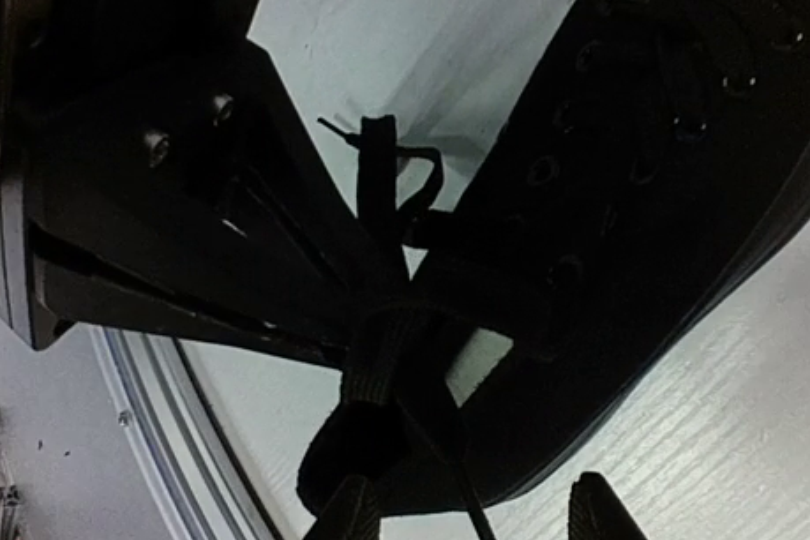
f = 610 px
[INFO] sideways and up-down gripper shift to the shoe located at 705,94 (centimeters; positive means right and up): (5.3, 4.7)
[INFO] the shoe located at 705,94 forward distance from tips along the approach axis (centimeters): 7.3
